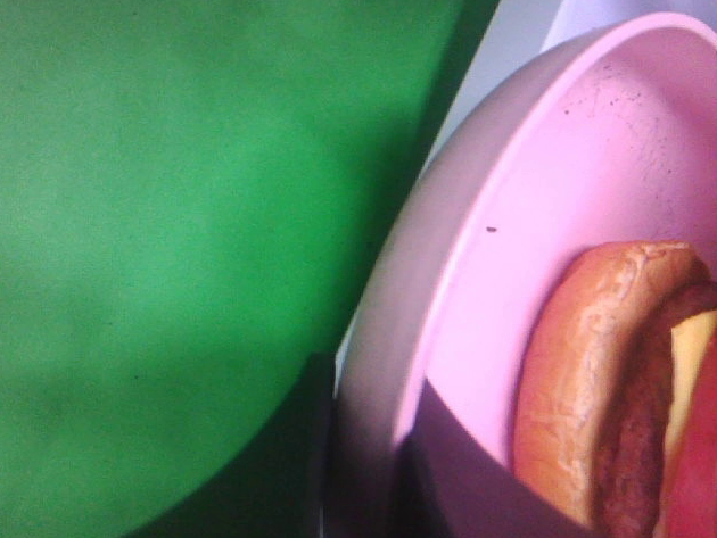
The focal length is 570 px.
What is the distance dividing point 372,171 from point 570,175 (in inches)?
3.06

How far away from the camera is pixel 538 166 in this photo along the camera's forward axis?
13.9 centimetres

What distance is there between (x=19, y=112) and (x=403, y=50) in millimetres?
126

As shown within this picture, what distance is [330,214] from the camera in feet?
0.65

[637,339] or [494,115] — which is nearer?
[494,115]

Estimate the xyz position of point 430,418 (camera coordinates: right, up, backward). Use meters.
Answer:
(0.011, -0.023, -0.090)

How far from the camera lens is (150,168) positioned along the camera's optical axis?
0.15 meters

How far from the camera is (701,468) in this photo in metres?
0.12

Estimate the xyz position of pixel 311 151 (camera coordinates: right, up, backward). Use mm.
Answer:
(-16, 39, -188)

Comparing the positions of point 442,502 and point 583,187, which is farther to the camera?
point 583,187

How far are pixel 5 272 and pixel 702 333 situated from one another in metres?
0.17

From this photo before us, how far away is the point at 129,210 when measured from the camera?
15.2 cm

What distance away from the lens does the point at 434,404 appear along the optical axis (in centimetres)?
9.5

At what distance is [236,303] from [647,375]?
0.12 meters

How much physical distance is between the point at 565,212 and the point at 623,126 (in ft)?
0.09

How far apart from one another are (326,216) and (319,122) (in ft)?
0.11

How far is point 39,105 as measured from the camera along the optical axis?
13.3 cm

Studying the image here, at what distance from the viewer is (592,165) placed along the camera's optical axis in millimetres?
151

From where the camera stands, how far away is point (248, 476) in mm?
73

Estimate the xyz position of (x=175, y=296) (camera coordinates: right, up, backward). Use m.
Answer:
(-0.053, -0.008, -0.166)

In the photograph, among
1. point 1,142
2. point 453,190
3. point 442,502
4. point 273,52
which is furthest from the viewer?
point 273,52

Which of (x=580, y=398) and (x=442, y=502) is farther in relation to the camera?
(x=580, y=398)

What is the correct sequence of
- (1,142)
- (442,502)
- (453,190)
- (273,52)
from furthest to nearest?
1. (273,52)
2. (1,142)
3. (453,190)
4. (442,502)
